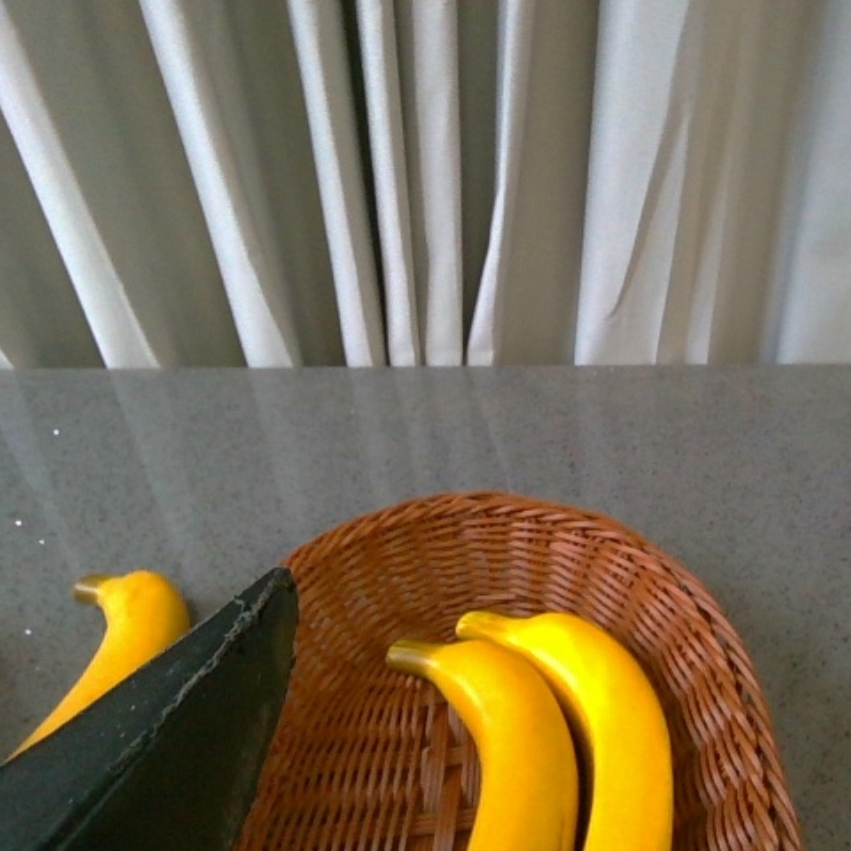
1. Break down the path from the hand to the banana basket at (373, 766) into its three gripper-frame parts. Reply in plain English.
That's 8.0 centimeters to the left, 21.9 centimeters down and 12.3 centimeters forward.
